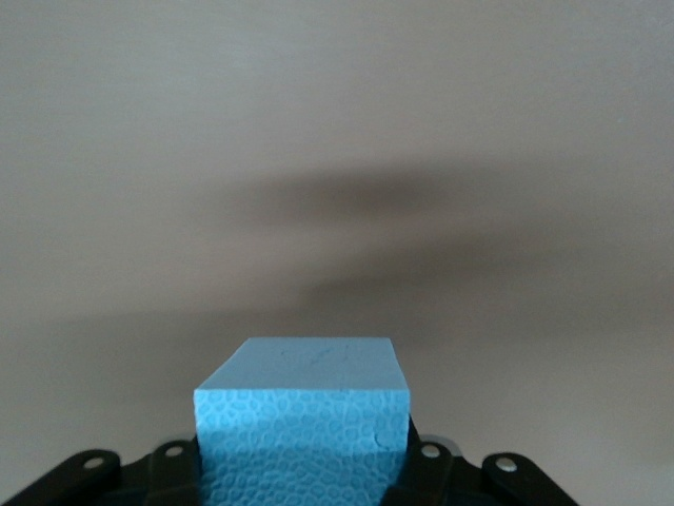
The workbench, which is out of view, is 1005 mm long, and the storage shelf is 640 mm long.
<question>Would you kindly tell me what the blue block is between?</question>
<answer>The blue block is between the two black parts of the gripper.</answer>
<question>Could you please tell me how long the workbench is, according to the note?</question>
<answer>It is 1005 mm long.</answer>
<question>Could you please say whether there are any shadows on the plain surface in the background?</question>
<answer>Yes, there are.</answer>
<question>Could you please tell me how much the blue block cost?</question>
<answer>I'm sorry, but I can't tell its price from the photo.</answer>
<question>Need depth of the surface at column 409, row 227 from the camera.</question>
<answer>25.2 centimetres.</answer>
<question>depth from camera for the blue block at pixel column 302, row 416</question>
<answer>11.2 centimetres.</answer>
